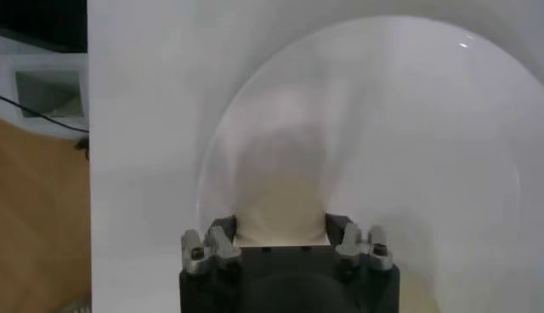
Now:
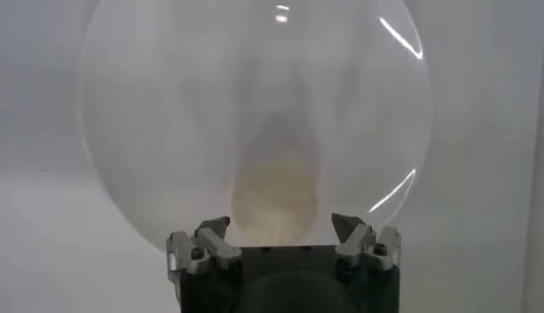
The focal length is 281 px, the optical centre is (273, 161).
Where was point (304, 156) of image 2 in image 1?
[418, 261]
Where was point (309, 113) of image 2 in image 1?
[422, 213]
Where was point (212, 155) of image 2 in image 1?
hidden
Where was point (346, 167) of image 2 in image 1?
[468, 271]
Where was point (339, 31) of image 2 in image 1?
[454, 122]
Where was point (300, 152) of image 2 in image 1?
[413, 256]
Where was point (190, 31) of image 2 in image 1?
[294, 140]
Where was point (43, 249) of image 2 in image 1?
out of view
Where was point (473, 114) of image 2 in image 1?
out of view
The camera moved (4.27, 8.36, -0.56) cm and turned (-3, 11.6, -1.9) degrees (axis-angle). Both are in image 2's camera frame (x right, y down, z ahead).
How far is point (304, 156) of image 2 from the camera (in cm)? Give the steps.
Same point in image 1: (418, 261)
Lens distortion: small
Without the rotation = (418, 261) rotated by (3, -11.6, 1.9) degrees = (347, 241)
Parallax in y = 241 − 156 = 85 px
Pixels from centre = 241 − 161 = 80 px
Depth = (focal length × move down − pixels from centre × move ahead) / parallax = (281 × 8.36 − 80 × (-0.56)) / 85 = (2349.16 − (-44.8)) / 85 = 2393.96 / 85 = 28.2 cm
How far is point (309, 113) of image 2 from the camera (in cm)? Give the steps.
Same point in image 1: (422, 213)
Lens distortion: small
Without the rotation = (422, 213) rotated by (3, -11.6, 1.9) degrees = (353, 198)
Parallax in y = 198 − 113 = 85 px
Pixels from centre = 198 − 161 = 37 px
Depth = (focal length × move down − pixels from centre × move ahead) / parallax = (281 × 8.36 − 37 × (-0.56)) / 85 = (2349.16 − (-20.72)) / 85 = 2369.88 / 85 = 27.9 cm
